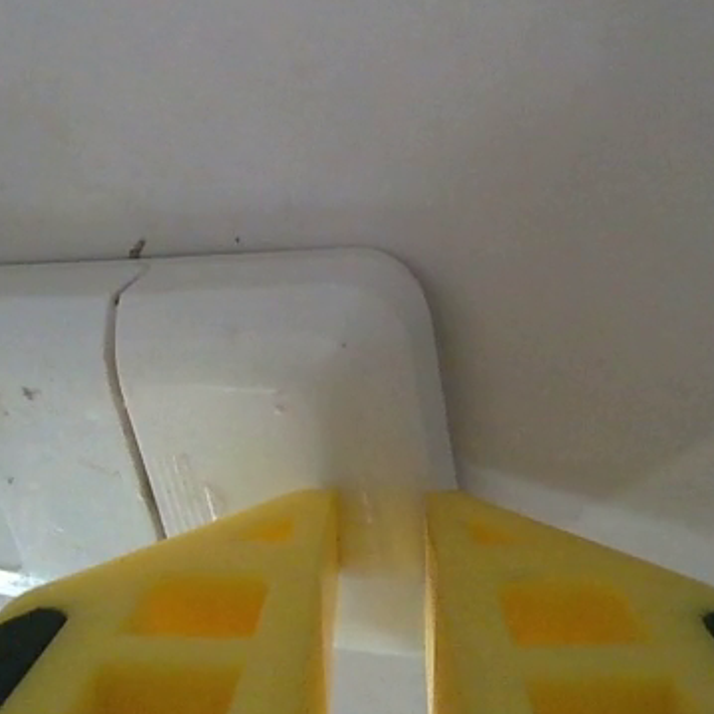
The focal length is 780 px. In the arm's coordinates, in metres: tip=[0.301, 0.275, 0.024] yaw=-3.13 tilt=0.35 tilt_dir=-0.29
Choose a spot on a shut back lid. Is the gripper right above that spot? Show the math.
Shut back lid: pixel (265, 366)
Going straight down, the gripper lands at: (381, 526)
Gap right in the picture ~ -0.014 m
Gap up in the picture ~ 0.019 m
Picture right, in the arm's axes = (cos(yaw), sin(yaw)) = (cos(-3.13), sin(-3.13)) = (-1.000, -0.012)
Picture up, in the arm's axes = (-sin(yaw), cos(yaw)) = (0.012, -1.000)
Move = gap right * picture right + gap up * picture up = -0.014 * (-1.000, -0.012) + 0.019 * (0.012, -1.000) = (0.014, -0.019) m
Goal = tip + move = (0.301, 0.275) + (0.014, -0.019) = (0.315, 0.256) m
Length of the move = sqrt(0.014**2 + (-0.019)**2) = 0.024 m
Lined up (within 0.02 m)? 0.024 >= 0.02, so no
